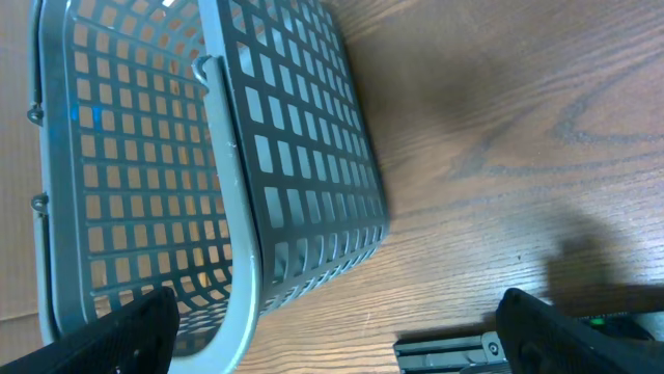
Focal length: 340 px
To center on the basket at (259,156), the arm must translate left.
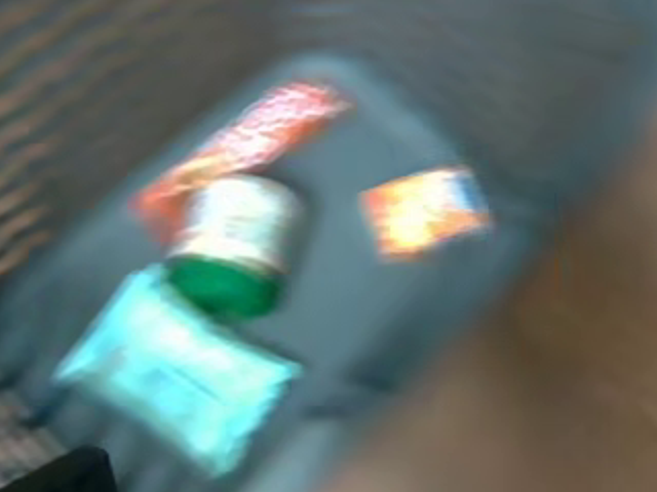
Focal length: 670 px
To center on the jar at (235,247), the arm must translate left.
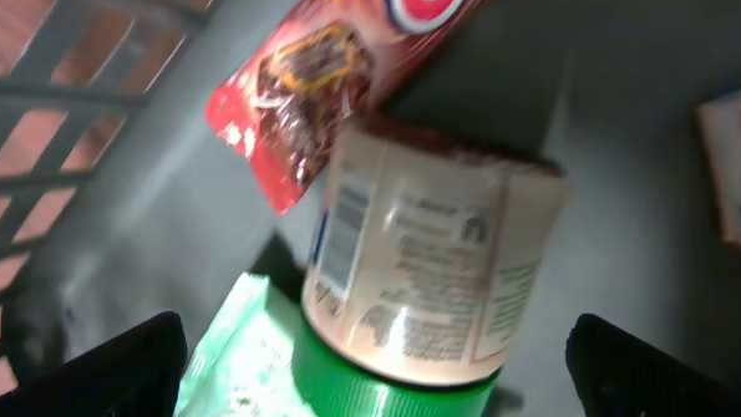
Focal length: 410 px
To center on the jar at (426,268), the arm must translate right.
